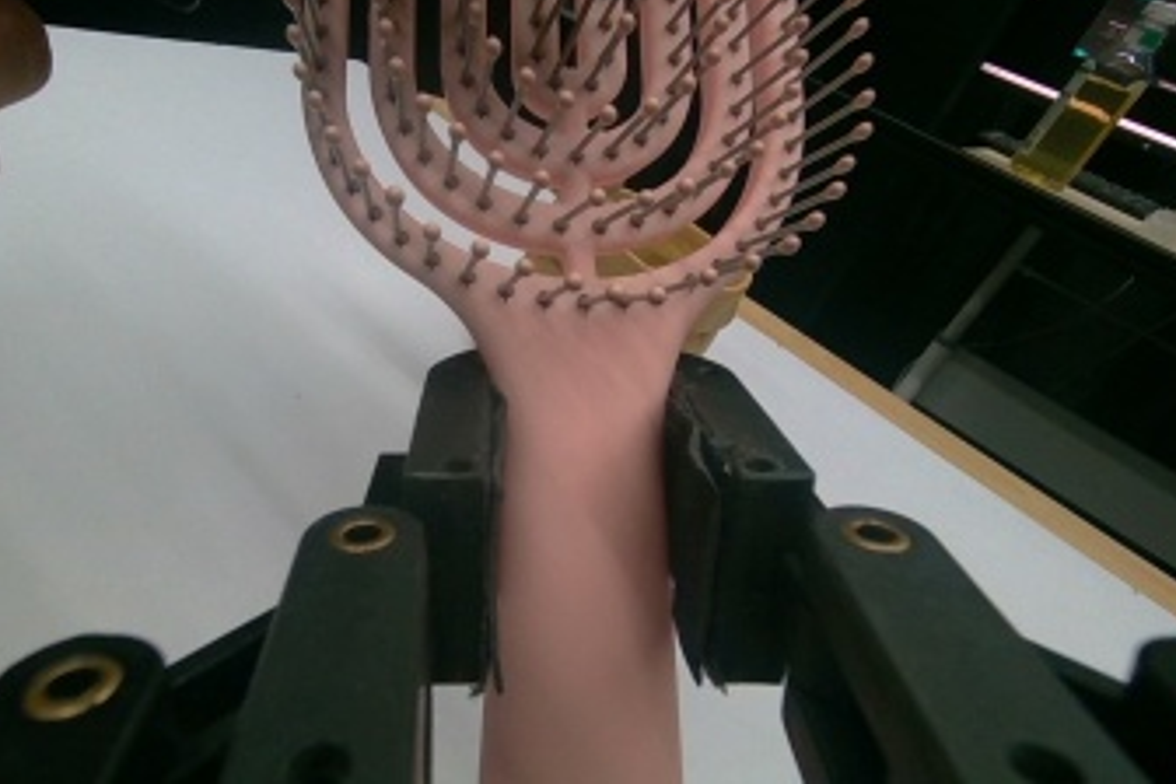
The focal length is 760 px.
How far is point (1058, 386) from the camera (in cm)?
149.8
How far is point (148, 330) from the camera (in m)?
0.253
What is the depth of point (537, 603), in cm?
8.4
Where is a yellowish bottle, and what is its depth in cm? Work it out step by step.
Position in the image: (1111, 78)
Edges: (1076, 73), (1125, 113)
Span in the image = √((1125 − 1076)² + (113 − 73)²) = 63 px
Actual span ≈ 8.3 cm
Depth = focal length × actual span / span in the image = 760 × 8.3 / 63 = 100.1 cm
